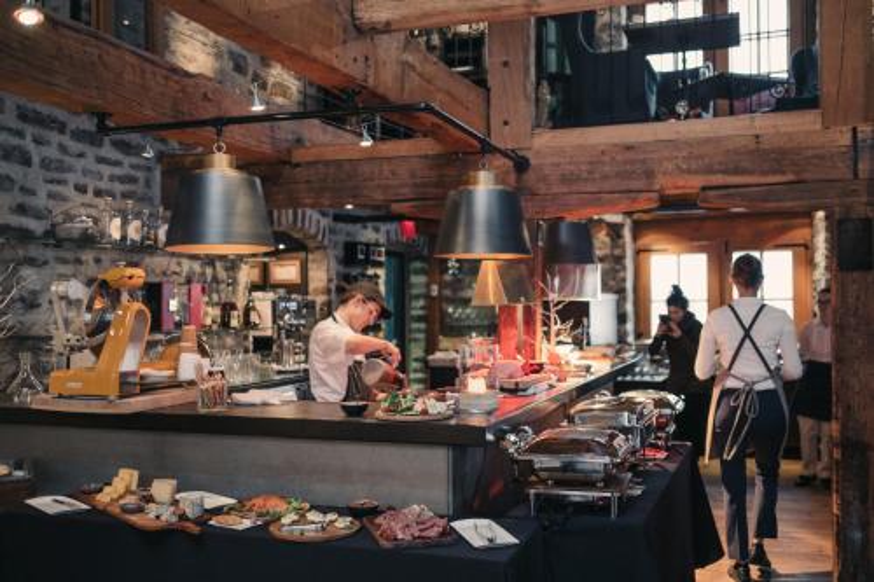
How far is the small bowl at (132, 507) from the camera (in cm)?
344.5
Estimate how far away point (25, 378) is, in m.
4.484
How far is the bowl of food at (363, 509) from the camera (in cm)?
339.5
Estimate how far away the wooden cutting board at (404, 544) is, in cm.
303.4
